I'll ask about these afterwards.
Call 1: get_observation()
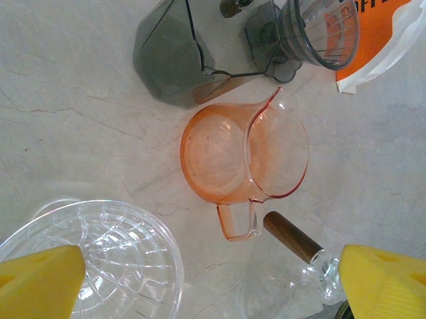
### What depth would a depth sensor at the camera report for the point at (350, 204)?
0.419 metres.

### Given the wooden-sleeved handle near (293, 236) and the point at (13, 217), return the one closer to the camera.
The point at (13, 217).

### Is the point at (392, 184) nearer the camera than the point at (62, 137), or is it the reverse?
The point at (62, 137).

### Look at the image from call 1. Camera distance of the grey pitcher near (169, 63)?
0.189 metres.

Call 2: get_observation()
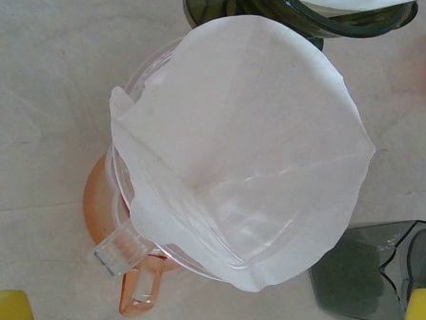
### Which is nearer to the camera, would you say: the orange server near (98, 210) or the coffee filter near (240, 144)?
The coffee filter.

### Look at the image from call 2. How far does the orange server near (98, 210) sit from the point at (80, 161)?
0.043 metres.

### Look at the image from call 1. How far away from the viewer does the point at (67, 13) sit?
0.206 metres.

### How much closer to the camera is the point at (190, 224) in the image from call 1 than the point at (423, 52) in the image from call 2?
0.219 metres.

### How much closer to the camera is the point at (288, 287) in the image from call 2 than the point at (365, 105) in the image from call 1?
0.125 metres.

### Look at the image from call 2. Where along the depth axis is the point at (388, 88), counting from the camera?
0.439 metres.

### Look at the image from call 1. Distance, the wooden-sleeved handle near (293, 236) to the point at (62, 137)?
0.220 metres.

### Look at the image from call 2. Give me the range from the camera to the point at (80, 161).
0.289 metres.

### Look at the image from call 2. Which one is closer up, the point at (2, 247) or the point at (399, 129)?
The point at (2, 247).

